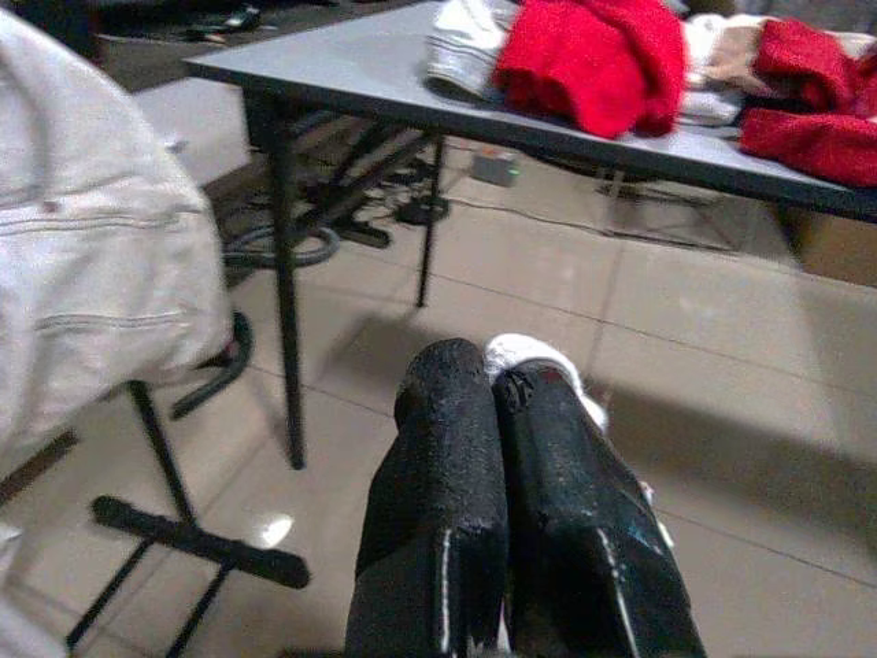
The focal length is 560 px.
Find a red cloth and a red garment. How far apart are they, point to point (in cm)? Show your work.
Red cloth: pixel (598, 62), depth ≈ 49.5 cm
Red garment: pixel (832, 147), depth ≈ 46.4 cm
Difference in the image plane ≈ 20.6 cm
Depth difference = 49.5 - 46.4 = 3.1 cm
Distance = √(difference in the image plane² + depth difference²) = √(20.6² + 3.1²) = 20.8 cm
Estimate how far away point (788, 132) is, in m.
0.48
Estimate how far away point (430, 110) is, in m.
0.57
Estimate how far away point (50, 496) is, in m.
0.93
